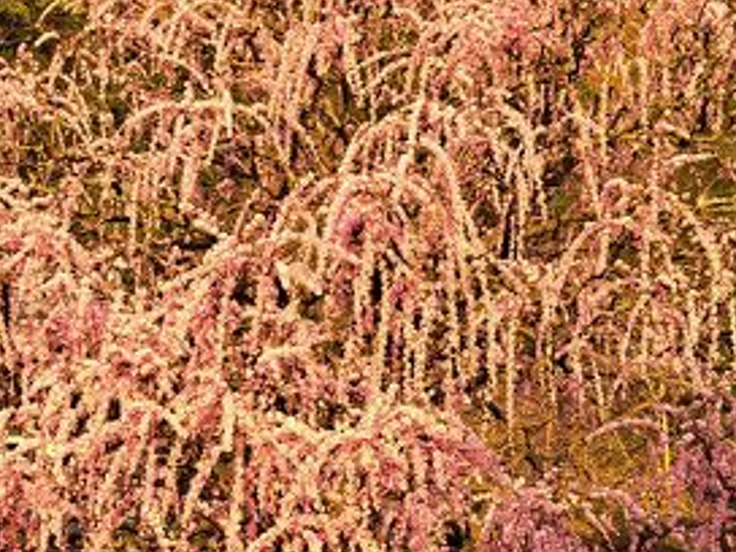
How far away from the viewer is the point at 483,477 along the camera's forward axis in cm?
631

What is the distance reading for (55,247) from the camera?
6.06 metres

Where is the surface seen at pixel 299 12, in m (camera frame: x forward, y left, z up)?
(7.72, 0.39, 1.48)

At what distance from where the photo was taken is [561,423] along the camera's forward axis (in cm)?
719

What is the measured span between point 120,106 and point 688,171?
4480 millimetres

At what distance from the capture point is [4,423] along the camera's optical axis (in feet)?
19.5

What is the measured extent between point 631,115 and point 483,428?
1.82m

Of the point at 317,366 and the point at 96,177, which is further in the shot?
the point at 96,177

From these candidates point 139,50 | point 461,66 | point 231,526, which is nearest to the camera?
point 231,526

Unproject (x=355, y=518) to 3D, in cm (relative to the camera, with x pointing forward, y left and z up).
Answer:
(569, 5, -100)

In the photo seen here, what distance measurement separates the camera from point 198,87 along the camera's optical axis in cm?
747

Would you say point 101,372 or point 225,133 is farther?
point 225,133

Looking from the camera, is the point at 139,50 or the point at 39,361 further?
the point at 139,50

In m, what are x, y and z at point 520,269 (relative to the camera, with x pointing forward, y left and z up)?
(6.39, -0.69, 0.03)

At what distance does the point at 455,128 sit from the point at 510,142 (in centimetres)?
104

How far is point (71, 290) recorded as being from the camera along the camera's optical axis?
5911mm

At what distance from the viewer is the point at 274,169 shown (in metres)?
7.38

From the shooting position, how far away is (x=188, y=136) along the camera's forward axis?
6.38m

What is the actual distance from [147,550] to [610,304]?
2.64 m

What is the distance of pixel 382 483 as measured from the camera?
567 cm

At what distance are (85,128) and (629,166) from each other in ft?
9.81

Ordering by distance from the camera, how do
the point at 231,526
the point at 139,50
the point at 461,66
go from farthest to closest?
the point at 139,50, the point at 461,66, the point at 231,526

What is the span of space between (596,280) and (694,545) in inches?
50.9
